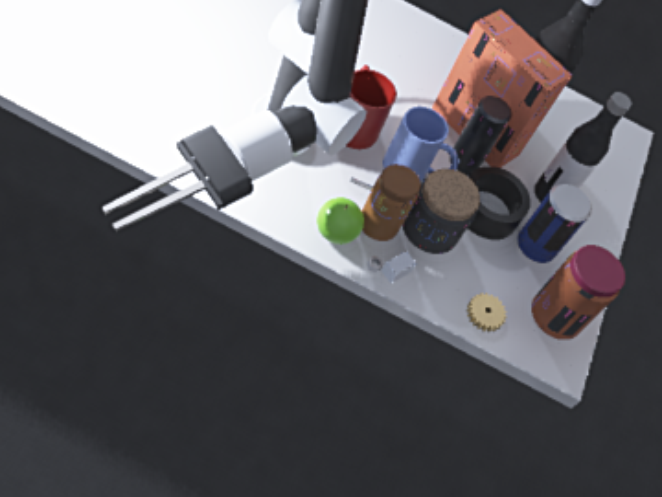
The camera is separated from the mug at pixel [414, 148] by 1.29 m.
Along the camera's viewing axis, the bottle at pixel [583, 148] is 1.29 m out.
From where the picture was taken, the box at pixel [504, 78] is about 1.31 m away.
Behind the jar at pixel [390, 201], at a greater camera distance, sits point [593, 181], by 0.25 m.
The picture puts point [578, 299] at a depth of 1.19 m.
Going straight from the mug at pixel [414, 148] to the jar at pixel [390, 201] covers 0.12 m.
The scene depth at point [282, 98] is 1.26 m.
